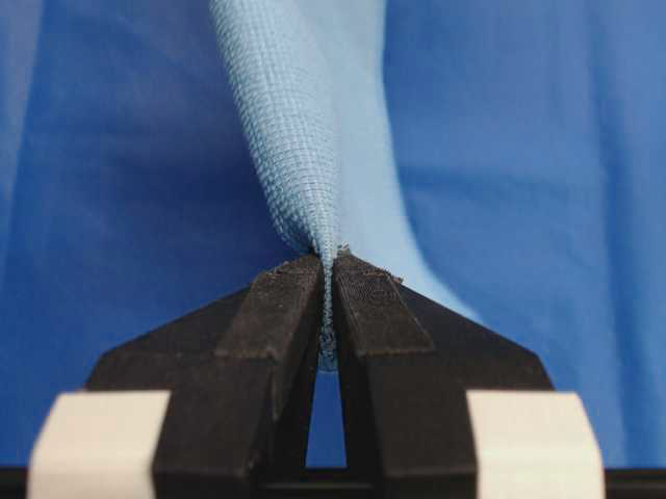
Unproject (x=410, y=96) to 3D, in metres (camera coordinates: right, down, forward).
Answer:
(0.043, -0.072, 0.320)

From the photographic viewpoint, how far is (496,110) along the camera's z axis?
0.32 m

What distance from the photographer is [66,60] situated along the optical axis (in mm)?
340

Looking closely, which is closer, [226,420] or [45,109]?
[226,420]

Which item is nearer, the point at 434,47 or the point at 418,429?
the point at 418,429

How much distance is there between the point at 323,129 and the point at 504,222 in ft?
0.56

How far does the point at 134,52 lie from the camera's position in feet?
1.11

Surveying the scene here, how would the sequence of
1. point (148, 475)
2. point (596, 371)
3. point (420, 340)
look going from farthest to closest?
point (596, 371)
point (420, 340)
point (148, 475)

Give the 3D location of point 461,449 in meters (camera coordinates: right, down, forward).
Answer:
(0.016, 0.023, 0.074)

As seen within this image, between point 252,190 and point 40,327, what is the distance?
0.389 feet

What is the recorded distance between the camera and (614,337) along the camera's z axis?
0.973 ft

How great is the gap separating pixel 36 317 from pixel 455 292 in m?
0.20

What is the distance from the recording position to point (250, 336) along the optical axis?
10.0 cm

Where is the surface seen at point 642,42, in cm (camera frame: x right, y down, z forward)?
(16.1, -10.2, 32.9)

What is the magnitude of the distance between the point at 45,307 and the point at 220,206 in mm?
95

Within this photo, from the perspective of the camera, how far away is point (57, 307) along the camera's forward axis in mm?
312

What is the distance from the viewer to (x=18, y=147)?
0.33 meters

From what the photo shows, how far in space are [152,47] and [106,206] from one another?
8.7 centimetres

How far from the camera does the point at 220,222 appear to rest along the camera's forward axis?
1.039ft

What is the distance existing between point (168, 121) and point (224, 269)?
8.2cm

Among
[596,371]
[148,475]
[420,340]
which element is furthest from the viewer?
[596,371]

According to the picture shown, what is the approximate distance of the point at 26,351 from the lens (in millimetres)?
307

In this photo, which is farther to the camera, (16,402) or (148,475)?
(16,402)
